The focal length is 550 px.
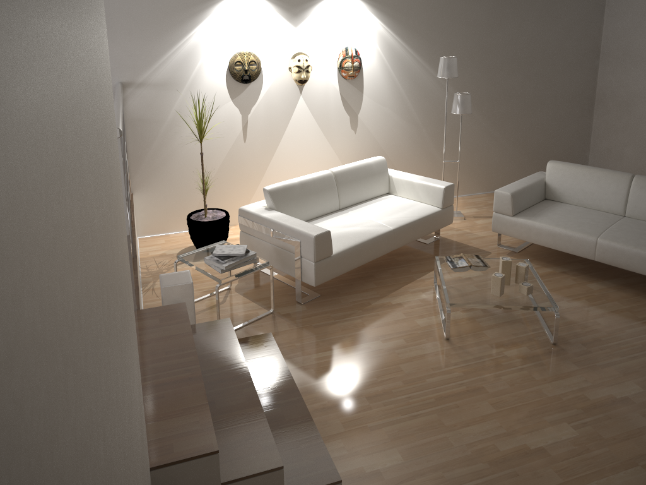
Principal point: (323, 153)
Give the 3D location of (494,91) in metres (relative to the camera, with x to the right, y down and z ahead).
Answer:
(1.97, -0.72, 6.32)

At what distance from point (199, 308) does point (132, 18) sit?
2596 mm

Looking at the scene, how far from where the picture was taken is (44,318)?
0.86 ft

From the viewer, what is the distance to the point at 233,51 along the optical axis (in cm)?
524

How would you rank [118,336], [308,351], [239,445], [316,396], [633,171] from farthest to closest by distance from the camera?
[633,171] > [308,351] > [316,396] > [239,445] > [118,336]

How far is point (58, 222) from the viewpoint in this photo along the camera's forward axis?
13.3 inches

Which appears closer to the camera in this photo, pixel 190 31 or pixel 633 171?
pixel 190 31

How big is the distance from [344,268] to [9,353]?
399 centimetres

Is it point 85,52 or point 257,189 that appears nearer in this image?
point 85,52

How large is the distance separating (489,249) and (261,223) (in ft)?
7.03

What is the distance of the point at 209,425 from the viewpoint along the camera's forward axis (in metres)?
2.22

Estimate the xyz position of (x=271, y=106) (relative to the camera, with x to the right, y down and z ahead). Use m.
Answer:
(-0.51, -0.47, 5.48)

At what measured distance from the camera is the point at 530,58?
20.9 feet

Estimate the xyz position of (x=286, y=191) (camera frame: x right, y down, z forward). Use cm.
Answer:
(-30, 30, 447)

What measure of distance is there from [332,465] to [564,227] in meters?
2.92

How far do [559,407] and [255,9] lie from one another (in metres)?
4.02

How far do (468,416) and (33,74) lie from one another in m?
3.10

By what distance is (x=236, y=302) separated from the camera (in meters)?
4.09

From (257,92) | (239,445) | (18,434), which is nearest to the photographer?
(18,434)

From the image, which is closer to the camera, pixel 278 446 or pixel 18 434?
pixel 18 434

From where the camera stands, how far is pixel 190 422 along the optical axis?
7.32 ft

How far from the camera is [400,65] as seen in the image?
5.85m

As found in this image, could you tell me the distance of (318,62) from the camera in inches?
218
